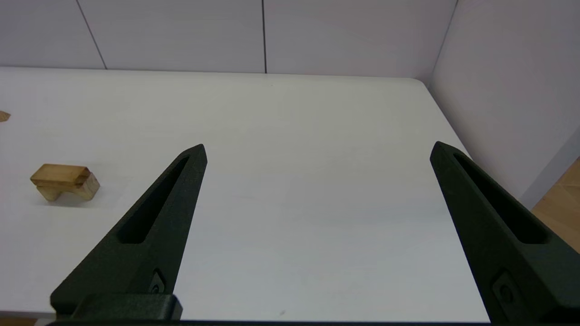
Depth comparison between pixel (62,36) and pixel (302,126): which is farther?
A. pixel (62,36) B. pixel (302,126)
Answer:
A
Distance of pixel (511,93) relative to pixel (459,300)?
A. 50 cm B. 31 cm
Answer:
B
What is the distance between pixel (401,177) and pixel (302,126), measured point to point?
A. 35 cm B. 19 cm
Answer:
B
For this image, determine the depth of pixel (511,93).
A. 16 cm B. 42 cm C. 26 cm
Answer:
B
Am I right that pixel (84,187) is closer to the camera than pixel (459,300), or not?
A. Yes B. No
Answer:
B
